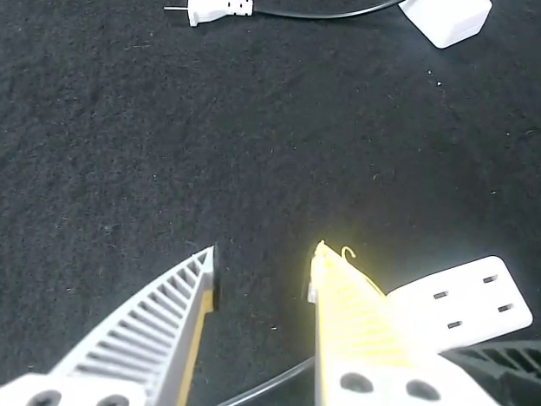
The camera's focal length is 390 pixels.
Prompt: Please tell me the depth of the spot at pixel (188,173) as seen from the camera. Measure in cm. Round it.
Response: Roughly 21 cm from the viewpoint.

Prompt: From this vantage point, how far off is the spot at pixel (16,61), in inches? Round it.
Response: It's 9 in away.

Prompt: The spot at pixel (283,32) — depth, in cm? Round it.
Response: Its depth is about 24 cm.

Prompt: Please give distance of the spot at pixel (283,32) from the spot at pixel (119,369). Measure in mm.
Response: approx 216 mm

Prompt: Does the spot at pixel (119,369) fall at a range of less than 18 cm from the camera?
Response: Yes.

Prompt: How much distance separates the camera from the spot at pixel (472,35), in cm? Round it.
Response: Depth: 24 cm.

